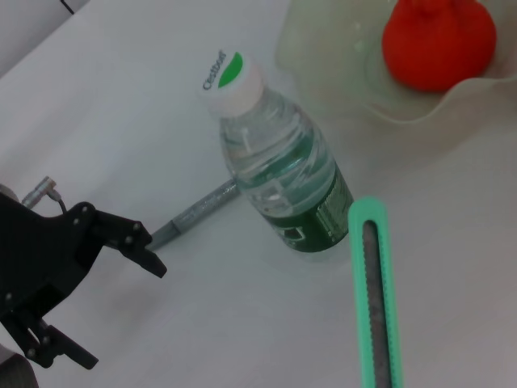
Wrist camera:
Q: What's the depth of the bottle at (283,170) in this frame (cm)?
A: Approximately 26.9 centimetres
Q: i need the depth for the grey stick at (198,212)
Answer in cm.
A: Approximately 42.0 centimetres
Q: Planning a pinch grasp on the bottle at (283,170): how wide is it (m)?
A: Approximately 0.056 metres
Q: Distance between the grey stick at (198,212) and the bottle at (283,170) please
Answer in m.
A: Approximately 0.167 metres
